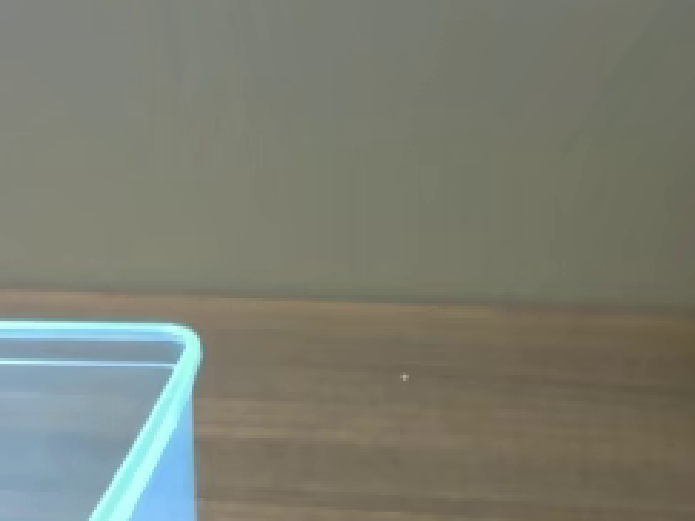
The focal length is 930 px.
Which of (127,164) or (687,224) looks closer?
(687,224)

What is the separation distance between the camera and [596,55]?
55.9cm

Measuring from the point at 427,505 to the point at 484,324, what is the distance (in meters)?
0.195

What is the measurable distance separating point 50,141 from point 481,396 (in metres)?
0.334

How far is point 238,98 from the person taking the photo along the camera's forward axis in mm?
611

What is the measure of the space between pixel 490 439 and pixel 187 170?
0.934 ft

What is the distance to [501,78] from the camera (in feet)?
1.886

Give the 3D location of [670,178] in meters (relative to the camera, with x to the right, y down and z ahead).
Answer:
(0.209, -0.053, 0.579)

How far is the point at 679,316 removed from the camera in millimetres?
598

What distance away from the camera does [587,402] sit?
1.639ft

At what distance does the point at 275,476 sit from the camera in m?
0.450

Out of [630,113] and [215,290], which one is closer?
[630,113]

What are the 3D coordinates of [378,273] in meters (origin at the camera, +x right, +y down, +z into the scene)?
(0.024, 0.009, 0.640)

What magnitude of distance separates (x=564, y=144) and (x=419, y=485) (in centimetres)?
25.5

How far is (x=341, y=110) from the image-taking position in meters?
0.601

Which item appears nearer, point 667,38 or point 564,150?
point 667,38

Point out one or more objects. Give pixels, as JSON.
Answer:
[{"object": "container", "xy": [121, 422]}]

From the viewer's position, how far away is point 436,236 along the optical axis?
62.2cm
